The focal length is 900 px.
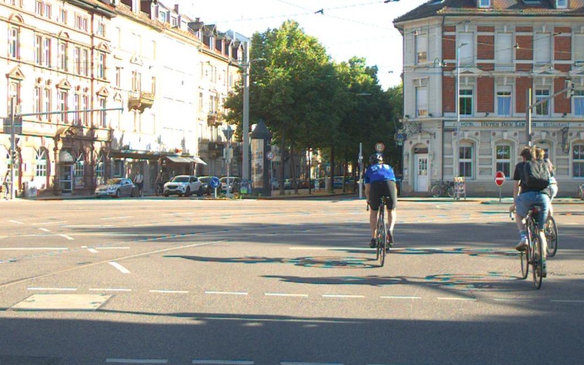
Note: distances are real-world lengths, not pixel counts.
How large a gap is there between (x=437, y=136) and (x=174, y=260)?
45516 millimetres

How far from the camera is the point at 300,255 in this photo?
15093 mm

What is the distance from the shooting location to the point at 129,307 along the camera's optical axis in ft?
30.4

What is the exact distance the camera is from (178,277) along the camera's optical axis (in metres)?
12.0

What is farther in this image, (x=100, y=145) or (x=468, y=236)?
(x=100, y=145)

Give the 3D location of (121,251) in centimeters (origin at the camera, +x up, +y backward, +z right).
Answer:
(-113, -1533, -293)

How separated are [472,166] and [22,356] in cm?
5368

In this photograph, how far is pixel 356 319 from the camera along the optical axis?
359 inches

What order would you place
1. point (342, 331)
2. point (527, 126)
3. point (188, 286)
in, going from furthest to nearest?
1. point (527, 126)
2. point (188, 286)
3. point (342, 331)

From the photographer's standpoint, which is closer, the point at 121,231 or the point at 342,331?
the point at 342,331

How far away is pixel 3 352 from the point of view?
23.1ft

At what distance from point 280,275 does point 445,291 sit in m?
2.38

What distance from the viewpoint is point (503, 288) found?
11.9m

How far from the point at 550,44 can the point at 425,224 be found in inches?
1526

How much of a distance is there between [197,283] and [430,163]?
48324 millimetres

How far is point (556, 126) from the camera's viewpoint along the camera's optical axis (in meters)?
58.7

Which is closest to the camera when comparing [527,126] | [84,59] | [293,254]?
[293,254]

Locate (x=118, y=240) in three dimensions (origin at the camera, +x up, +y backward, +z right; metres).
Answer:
(-1.11, -17.73, -3.45)

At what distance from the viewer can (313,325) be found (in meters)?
8.78

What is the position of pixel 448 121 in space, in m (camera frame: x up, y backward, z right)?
(3.74, -58.16, 10.04)

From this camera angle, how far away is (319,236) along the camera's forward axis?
19.3 meters

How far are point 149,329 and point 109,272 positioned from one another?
4.38 metres

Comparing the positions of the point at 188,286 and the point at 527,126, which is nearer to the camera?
the point at 188,286
